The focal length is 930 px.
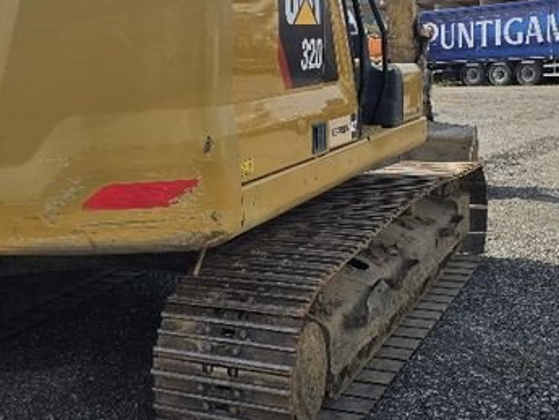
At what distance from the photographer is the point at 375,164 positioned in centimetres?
469

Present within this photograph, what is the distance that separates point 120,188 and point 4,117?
1.48ft

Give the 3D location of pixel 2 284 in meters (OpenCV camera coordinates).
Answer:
(-1.50, 0.41, 5.00)

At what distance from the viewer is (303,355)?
3544mm

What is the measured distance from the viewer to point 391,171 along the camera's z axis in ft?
19.0

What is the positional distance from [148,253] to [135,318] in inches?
81.3

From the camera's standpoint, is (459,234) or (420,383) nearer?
(420,383)

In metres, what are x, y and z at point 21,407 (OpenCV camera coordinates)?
(-1.17, 0.89, 4.22)

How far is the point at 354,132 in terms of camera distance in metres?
4.27

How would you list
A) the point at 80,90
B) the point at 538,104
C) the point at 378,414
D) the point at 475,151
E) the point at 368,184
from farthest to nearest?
the point at 538,104
the point at 475,151
the point at 368,184
the point at 378,414
the point at 80,90

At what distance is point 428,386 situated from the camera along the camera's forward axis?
14.7 ft

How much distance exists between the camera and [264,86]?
10.9 ft

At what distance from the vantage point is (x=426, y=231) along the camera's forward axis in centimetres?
577

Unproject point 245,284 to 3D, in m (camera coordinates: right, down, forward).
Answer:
(-0.13, 0.28, 3.63)

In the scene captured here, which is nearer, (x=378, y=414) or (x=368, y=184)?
(x=378, y=414)

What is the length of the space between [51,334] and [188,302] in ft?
6.16

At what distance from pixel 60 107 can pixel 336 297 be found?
5.53 ft

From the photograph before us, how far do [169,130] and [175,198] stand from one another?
0.72ft

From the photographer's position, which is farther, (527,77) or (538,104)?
(527,77)

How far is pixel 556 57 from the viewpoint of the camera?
2889cm

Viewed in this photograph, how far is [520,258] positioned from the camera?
6.96 metres

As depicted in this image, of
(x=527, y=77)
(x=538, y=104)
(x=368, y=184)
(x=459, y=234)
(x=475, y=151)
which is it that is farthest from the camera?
(x=527, y=77)

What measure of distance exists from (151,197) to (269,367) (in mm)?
767
